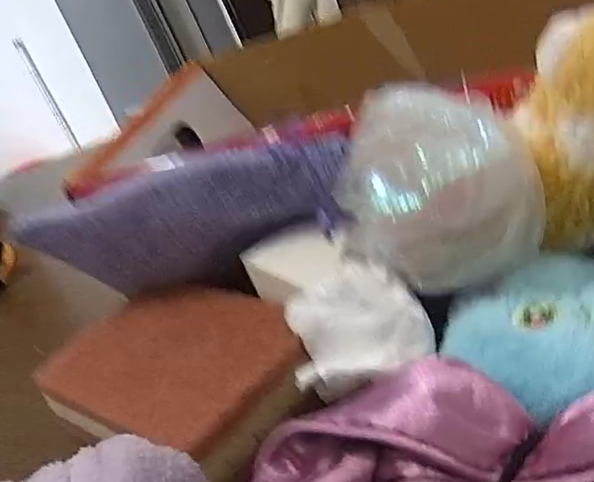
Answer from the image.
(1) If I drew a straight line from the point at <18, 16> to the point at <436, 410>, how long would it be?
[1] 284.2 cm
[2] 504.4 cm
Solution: [1]
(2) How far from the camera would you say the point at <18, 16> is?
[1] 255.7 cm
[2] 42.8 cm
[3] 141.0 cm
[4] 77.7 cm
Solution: [1]
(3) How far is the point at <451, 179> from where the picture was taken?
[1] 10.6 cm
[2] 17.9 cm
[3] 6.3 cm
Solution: [2]
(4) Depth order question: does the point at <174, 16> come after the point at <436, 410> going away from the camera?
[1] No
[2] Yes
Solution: [2]
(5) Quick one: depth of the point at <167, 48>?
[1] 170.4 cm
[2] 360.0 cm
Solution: [2]
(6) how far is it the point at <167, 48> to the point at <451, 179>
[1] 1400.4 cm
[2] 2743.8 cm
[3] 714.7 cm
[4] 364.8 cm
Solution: [4]
